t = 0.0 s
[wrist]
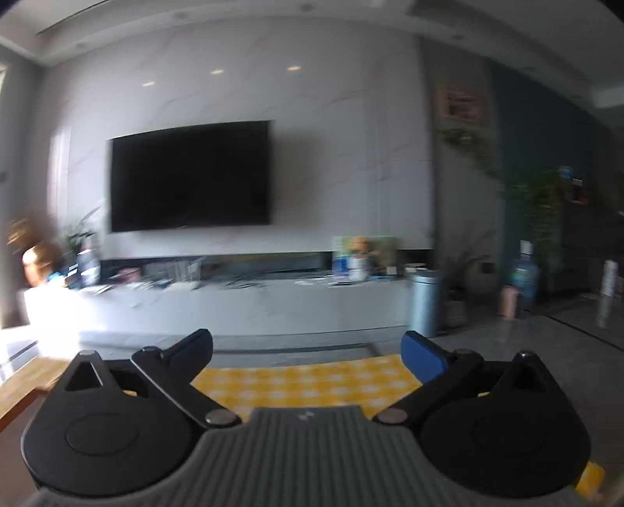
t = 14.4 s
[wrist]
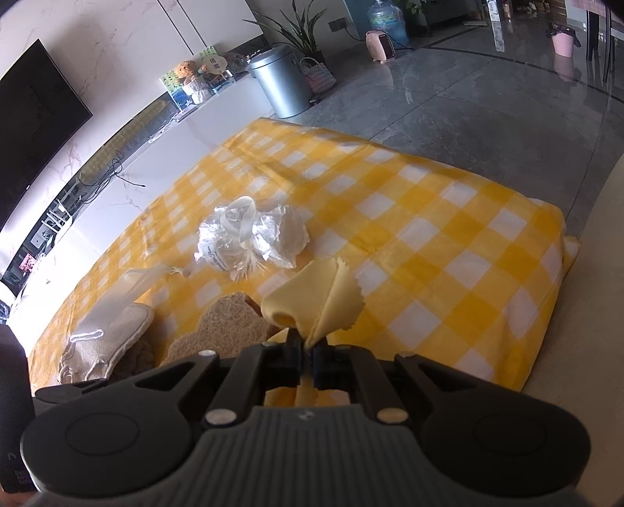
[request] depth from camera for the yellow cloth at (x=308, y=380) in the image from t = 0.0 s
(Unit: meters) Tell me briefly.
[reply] Maybe 0.58 metres.
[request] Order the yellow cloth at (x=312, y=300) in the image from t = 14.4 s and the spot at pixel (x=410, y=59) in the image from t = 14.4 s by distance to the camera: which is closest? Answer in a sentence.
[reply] The yellow cloth at (x=312, y=300) in the image from t = 14.4 s is in front.
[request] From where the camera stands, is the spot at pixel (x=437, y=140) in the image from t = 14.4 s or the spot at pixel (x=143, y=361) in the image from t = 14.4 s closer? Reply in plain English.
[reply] The spot at pixel (x=143, y=361) in the image from t = 14.4 s, by the look of it.
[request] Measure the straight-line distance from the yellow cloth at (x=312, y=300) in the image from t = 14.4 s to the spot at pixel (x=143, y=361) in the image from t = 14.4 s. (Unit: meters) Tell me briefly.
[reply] 0.23 metres or so.
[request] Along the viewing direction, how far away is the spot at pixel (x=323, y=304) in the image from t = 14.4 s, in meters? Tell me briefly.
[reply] Looks like 0.11 metres.
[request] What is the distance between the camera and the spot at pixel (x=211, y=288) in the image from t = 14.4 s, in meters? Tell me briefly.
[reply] About 0.29 metres from the camera.
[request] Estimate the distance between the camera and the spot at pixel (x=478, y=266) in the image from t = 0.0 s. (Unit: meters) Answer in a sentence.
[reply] The spot at pixel (x=478, y=266) in the image from t = 0.0 s sits about 2.17 metres away.
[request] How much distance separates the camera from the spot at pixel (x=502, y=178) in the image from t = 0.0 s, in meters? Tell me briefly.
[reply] Close to 2.05 metres.
